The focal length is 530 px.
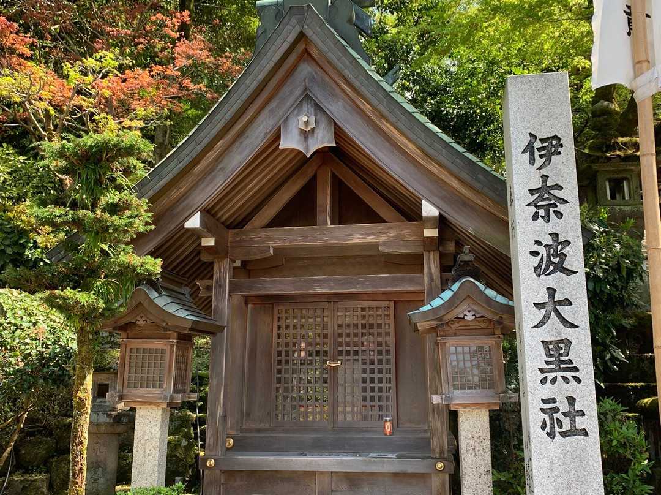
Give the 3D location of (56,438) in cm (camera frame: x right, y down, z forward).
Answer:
(-474, 329, 923)

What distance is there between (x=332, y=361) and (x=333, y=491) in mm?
1449

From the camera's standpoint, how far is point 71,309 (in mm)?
4543

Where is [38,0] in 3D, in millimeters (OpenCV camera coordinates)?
(-6639, -5608, 12164)

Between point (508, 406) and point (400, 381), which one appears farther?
point (508, 406)

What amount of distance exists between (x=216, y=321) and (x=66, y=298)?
186 cm

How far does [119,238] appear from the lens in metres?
4.77

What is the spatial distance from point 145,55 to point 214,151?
10.7m

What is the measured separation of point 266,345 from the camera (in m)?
6.80

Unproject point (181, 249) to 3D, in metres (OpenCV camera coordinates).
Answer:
(-1.83, 0.03, 6.57)

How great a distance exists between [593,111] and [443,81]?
3.65 meters

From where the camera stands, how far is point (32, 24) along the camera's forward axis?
41.2ft

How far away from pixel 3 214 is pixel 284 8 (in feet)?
23.6

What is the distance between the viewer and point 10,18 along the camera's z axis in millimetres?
12734

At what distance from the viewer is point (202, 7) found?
1633 centimetres

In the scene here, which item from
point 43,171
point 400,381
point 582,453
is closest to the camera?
point 582,453

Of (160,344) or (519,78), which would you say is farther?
(160,344)

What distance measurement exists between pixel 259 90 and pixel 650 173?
368 centimetres

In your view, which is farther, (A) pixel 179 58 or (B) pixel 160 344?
(A) pixel 179 58

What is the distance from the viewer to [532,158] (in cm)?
421

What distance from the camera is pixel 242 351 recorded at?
6.62 m

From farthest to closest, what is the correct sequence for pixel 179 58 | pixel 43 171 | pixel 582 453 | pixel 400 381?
1. pixel 179 58
2. pixel 43 171
3. pixel 400 381
4. pixel 582 453

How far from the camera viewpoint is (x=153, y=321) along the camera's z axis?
550 cm
